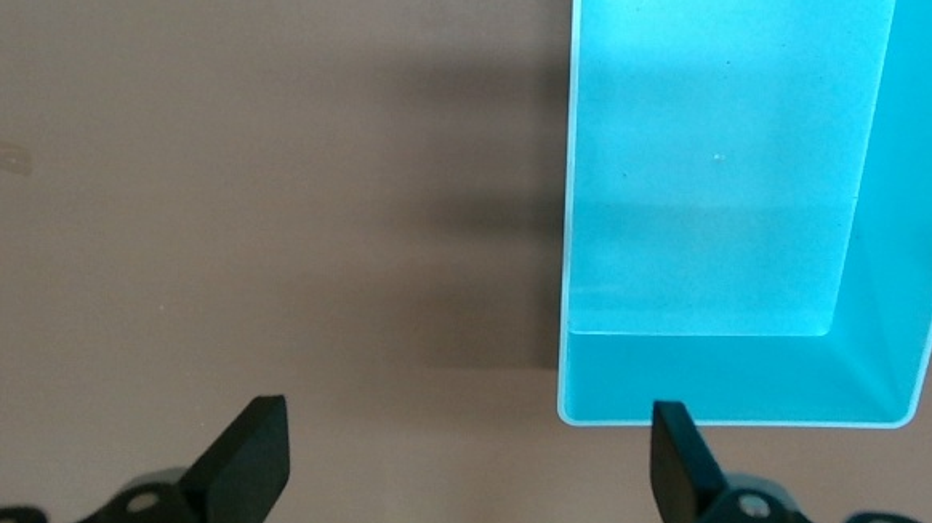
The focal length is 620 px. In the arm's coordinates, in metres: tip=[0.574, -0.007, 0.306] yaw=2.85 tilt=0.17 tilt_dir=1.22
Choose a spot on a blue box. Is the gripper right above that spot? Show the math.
Blue box: pixel (785, 85)
Spot straight below the gripper: (501, 153)
Gap right in the picture ≈ 0.203 m
Gap up in the picture ≈ 0.050 m
Picture right, in the arm's axes = (cos(yaw), sin(yaw)) = (cos(2.85), sin(2.85)) = (-0.958, 0.287)
Picture up, in the arm's axes = (-sin(yaw), cos(yaw)) = (-0.287, -0.958)
Move = gap right × picture right + gap up × picture up = 0.203 × (-0.958, 0.287) + 0.050 × (-0.287, -0.958) = (-0.209, 0.010) m
Target = tip + move = (0.574, -0.007) + (-0.209, 0.010) = (0.365, 0.003) m
Distance to move = √((-0.209)² + 0.010²) = 0.209 m
Lined up (within 0.02 m)? 0.209 ≥ 0.02, so no
